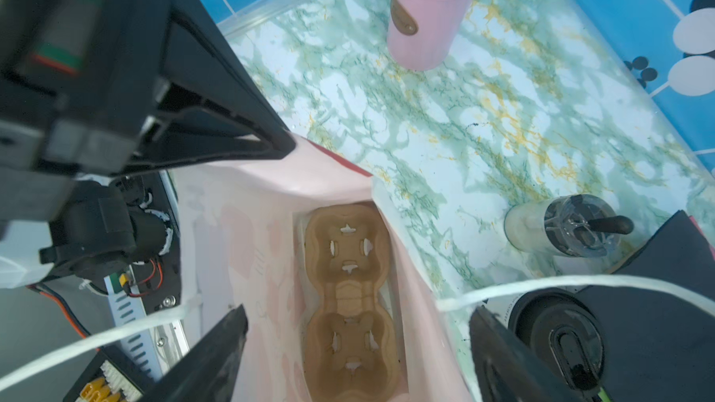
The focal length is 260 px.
**By how much, and which way, is the pink can off to the side of the gripper in millimeters?**
Right by 87 mm.

**How far do you have to raise or lower the gripper, in its own frame, to point straight at the pink can in millimeters?**
Up by 112 mm.

